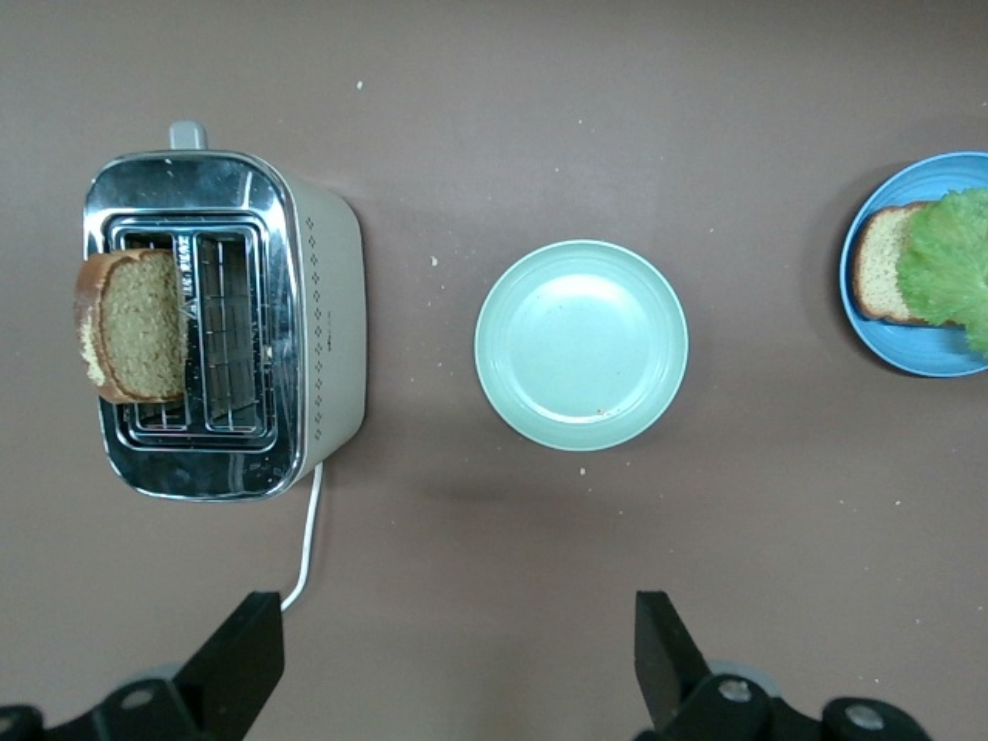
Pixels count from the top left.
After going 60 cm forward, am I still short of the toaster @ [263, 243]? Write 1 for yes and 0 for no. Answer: 0
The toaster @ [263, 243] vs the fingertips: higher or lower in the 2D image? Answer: higher
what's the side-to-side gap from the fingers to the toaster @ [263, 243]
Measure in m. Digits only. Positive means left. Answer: 0.151
